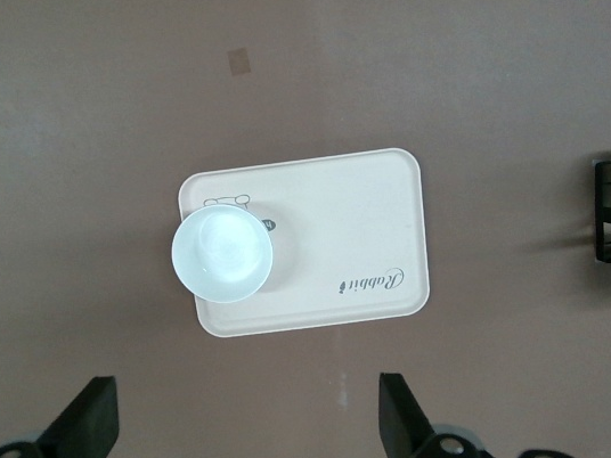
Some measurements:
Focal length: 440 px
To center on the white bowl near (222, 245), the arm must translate left.
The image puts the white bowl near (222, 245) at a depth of 22 inches.
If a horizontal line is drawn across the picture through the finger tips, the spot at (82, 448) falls below it.
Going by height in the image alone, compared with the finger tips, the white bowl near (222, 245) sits higher.
